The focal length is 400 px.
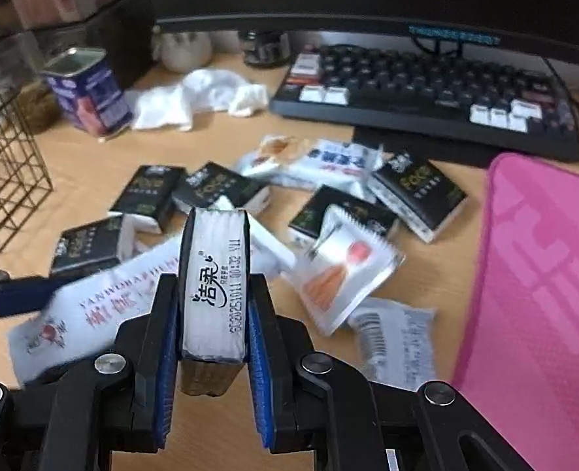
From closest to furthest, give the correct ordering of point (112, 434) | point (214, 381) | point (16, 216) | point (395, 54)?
point (112, 434) < point (214, 381) < point (16, 216) < point (395, 54)

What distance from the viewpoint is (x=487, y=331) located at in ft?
0.727

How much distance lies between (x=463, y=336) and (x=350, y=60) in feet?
0.959

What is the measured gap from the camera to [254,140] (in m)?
0.368

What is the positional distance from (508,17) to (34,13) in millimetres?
517

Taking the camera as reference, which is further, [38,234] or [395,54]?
[395,54]

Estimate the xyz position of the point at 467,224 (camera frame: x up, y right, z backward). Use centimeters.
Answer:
(0.5, 13.3, -27.9)

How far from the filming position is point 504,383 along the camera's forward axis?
0.199m

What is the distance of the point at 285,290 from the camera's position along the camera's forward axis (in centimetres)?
26.0

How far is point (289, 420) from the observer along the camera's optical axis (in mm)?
72

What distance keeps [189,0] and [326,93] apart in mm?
154

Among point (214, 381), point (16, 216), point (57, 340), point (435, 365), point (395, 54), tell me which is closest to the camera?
point (214, 381)

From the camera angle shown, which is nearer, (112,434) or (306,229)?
(112,434)

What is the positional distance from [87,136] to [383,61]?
33.9 centimetres

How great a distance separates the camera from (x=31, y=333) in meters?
0.156

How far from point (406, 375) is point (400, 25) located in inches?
9.44

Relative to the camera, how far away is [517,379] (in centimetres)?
19.9

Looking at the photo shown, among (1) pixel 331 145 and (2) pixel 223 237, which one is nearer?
(2) pixel 223 237

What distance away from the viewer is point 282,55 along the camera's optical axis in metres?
0.449

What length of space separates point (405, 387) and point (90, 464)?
164 millimetres

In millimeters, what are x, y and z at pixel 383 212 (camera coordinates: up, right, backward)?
(14, 64, -268)

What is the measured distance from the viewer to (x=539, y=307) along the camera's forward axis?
0.224m

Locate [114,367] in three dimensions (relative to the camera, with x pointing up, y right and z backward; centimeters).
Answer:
(-2.9, -3.5, -7.6)
